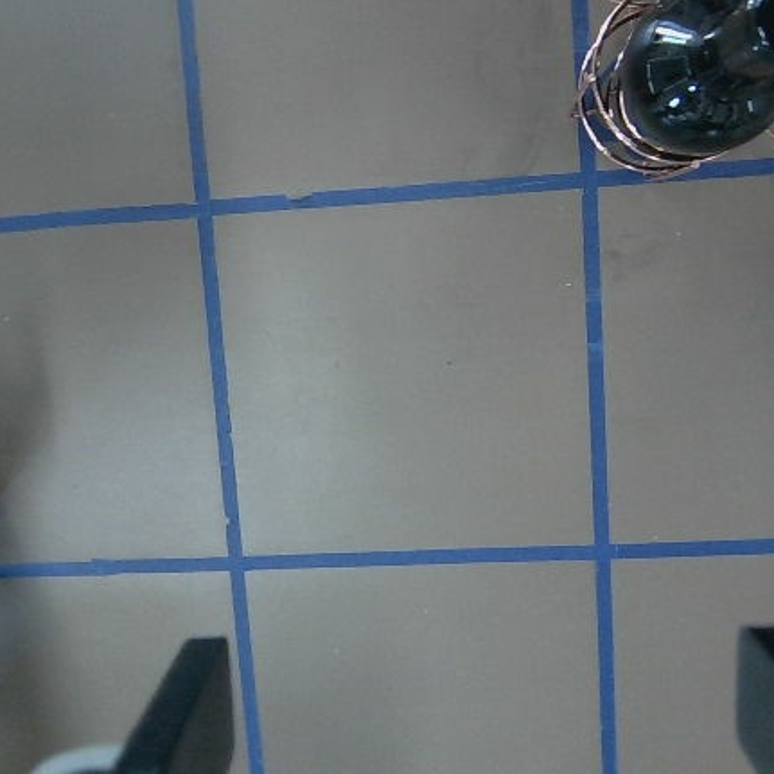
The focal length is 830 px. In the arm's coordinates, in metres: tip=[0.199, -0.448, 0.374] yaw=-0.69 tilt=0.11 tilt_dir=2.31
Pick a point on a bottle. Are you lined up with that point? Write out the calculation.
Bottle: pixel (706, 65)
Where the gripper would land: (503, 387)
Error right in the image ≈ 0.081 m
Error up in the image ≈ 0.151 m
Image right, in the arm's axes = (cos(yaw), sin(yaw)) = (cos(-0.69), sin(-0.69)) = (0.771, -0.637)
Image up, in the arm's axes = (-sin(yaw), cos(yaw)) = (0.637, 0.771)
Move = error right × image right + error up × image up = 0.081 × (0.771, -0.637) + 0.151 × (0.637, 0.771) = (0.159, 0.065) m
Target = tip + move = (0.199, -0.448) + (0.159, 0.065) = (0.358, -0.383) m
Length of the move = √(0.159² + 0.065²) = 0.172 m
Lined up (within 0.02 m)? 0.172 ≥ 0.02, so no
